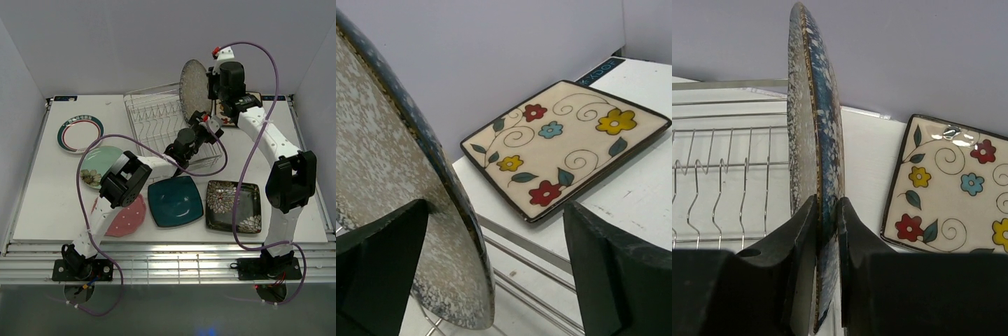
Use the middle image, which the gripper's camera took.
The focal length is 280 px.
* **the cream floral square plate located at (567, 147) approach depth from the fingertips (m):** 0.18
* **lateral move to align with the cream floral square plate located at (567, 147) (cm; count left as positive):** -9
